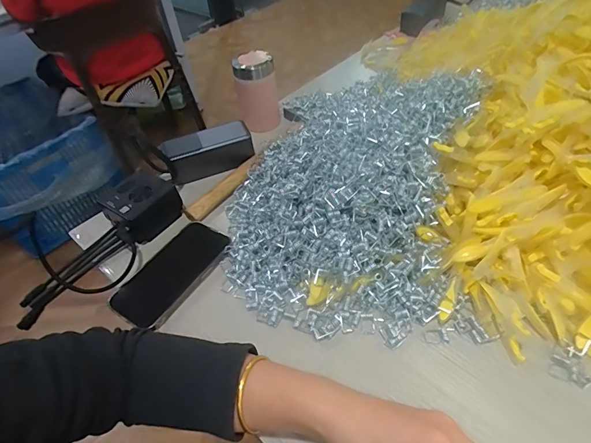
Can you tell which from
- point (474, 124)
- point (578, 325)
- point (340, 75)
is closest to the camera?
point (578, 325)

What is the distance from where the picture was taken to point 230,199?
0.54 meters

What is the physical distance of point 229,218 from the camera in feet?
1.69

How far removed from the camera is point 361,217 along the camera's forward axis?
41.2 cm

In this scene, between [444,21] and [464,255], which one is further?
[444,21]

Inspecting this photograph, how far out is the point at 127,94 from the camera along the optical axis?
1.44 meters

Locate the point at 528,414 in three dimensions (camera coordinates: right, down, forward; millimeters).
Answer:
(204, 168, 333)

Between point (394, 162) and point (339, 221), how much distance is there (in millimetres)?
92

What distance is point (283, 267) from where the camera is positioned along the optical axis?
43.1 cm

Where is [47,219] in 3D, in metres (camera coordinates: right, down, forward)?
(-0.972, -0.008, 1.493)

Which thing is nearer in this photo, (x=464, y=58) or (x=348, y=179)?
(x=348, y=179)

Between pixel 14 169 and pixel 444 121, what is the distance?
1.37m

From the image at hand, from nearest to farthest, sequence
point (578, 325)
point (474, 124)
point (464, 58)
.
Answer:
point (578, 325), point (474, 124), point (464, 58)

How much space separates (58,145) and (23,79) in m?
0.42

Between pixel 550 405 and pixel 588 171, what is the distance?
8.83 inches

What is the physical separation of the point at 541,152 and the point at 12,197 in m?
1.49

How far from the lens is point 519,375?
35.2 centimetres

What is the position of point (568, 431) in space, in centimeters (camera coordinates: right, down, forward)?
(23.0, 17.7, 32.1)

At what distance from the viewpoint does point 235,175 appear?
1.831 feet

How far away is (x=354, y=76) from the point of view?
77.8 cm

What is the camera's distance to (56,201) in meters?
1.38

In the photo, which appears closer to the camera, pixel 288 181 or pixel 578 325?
pixel 578 325

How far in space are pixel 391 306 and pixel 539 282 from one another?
14.5 centimetres
